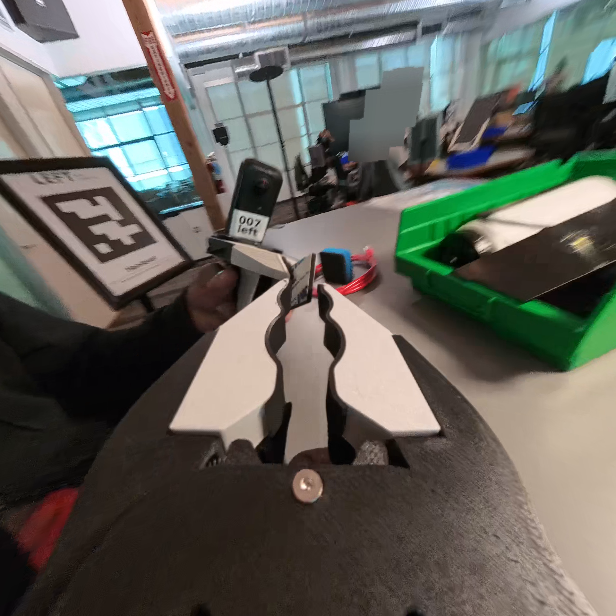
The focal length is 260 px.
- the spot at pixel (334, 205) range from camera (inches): 165.3
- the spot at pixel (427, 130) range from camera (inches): 77.2
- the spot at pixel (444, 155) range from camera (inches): 118.3
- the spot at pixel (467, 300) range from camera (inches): 9.7
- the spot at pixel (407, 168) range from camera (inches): 85.5
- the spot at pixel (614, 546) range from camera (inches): 4.8
